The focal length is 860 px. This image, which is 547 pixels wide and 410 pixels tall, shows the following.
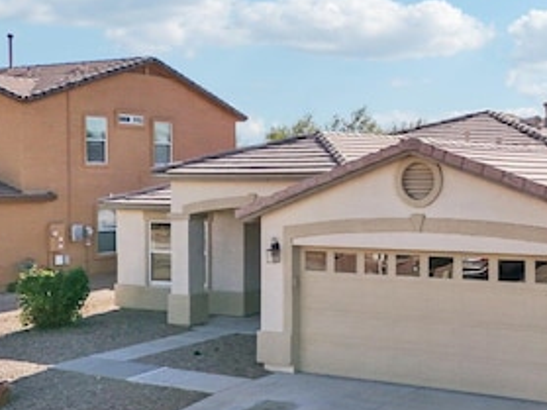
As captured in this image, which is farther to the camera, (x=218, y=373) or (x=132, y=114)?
(x=132, y=114)

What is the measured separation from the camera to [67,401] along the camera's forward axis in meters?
13.4

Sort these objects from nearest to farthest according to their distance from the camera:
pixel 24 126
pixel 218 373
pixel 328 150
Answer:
1. pixel 218 373
2. pixel 328 150
3. pixel 24 126

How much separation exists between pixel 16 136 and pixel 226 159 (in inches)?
453

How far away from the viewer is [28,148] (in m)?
27.8

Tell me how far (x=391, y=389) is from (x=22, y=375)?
6.31m

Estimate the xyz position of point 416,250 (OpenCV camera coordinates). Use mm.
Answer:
(2135, 676, 12668)

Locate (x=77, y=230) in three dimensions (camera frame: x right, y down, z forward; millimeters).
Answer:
(-6069, 790, 28429)

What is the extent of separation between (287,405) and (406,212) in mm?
3259

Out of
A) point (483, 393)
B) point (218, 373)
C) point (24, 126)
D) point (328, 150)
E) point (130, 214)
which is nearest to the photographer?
point (483, 393)

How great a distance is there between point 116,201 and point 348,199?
31.7ft

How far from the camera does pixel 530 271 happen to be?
11593 mm

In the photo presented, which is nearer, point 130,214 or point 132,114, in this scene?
point 130,214

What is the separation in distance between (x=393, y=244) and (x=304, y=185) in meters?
1.74

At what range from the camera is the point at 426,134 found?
19349mm

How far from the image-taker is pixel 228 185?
18.2 metres

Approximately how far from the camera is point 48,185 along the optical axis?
28.3 m

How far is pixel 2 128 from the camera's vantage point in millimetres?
28496

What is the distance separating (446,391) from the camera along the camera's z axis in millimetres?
12352

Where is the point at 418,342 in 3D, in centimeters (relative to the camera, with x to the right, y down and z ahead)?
(217, 205, 1270)

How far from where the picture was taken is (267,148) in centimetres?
1926

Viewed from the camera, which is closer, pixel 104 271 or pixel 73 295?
pixel 73 295

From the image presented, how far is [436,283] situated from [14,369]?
24.9 ft
